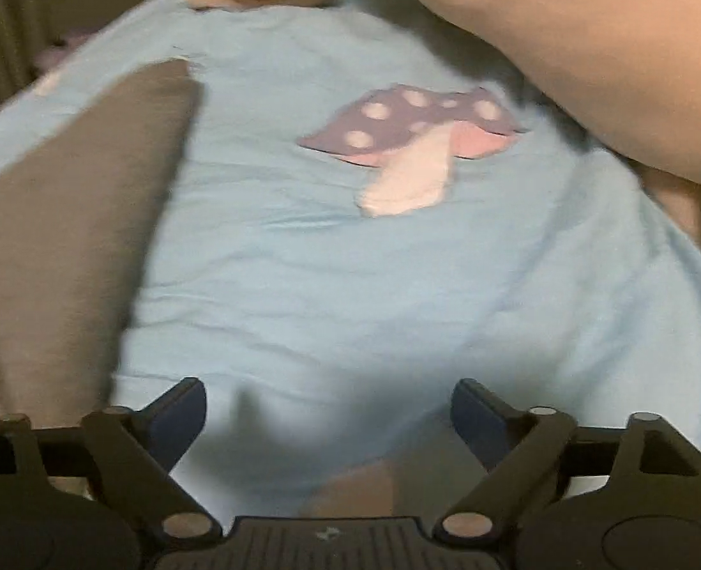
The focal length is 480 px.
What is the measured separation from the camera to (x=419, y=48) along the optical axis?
1.103 ft

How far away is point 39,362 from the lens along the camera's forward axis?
0.195m

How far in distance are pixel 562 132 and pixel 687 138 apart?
0.313 ft

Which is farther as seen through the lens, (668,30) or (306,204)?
(306,204)

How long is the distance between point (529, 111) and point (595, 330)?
0.161 meters

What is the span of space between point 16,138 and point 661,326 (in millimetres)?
513

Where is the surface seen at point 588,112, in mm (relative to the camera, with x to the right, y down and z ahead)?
(132, -94, 229)

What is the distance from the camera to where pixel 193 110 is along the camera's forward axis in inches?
12.04

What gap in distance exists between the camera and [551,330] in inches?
7.62

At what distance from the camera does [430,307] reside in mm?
209

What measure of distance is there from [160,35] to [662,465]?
48.6 centimetres

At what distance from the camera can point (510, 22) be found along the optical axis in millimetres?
228

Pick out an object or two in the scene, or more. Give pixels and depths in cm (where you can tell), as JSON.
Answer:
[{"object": "plush toy", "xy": [544, 0], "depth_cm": 20.3}, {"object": "pants", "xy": [34, 238]}]

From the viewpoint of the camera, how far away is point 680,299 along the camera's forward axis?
192 mm

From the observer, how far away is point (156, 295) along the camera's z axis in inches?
9.00

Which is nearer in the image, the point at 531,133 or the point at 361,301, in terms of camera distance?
the point at 361,301

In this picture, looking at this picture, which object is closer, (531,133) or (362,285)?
(362,285)

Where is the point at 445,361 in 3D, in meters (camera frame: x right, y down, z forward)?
(0.039, 0.031, 0.193)
